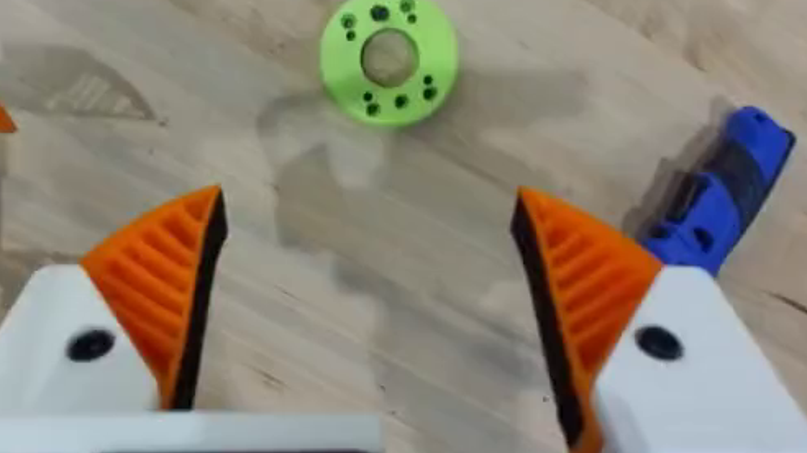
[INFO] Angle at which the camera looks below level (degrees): 76°
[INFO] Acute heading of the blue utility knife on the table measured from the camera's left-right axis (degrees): 57°
